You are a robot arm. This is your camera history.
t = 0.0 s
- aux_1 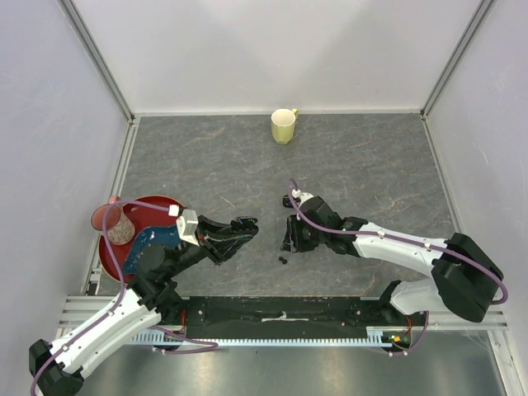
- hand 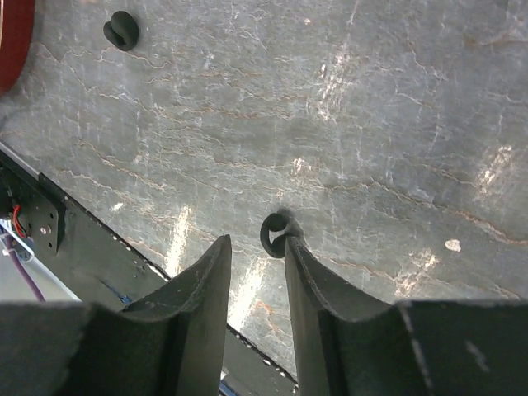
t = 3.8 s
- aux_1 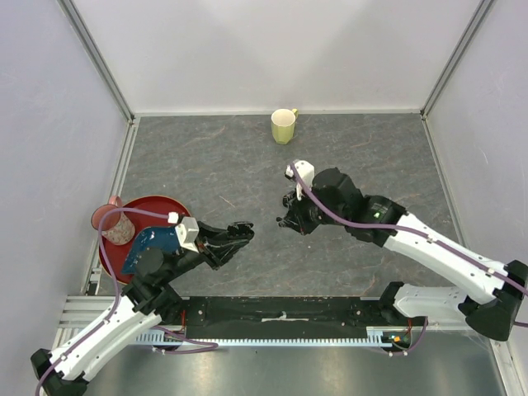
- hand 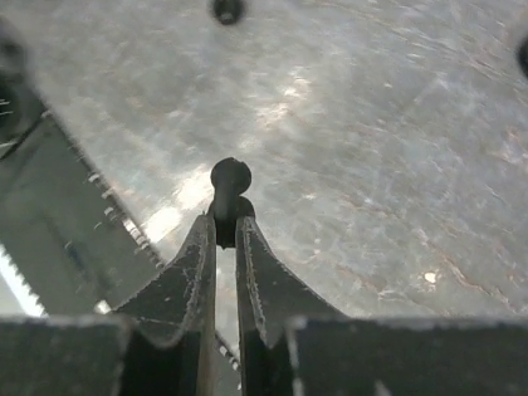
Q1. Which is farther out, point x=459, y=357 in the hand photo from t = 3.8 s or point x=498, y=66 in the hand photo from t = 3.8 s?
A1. Point x=498, y=66 in the hand photo from t = 3.8 s

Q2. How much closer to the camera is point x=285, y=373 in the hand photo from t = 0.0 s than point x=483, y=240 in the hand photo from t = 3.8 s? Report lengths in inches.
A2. 3.8 inches

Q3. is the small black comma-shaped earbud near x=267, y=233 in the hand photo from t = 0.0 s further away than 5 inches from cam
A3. Yes

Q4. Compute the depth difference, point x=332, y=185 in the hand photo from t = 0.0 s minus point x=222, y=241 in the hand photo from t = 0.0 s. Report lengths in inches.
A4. 1.9 inches

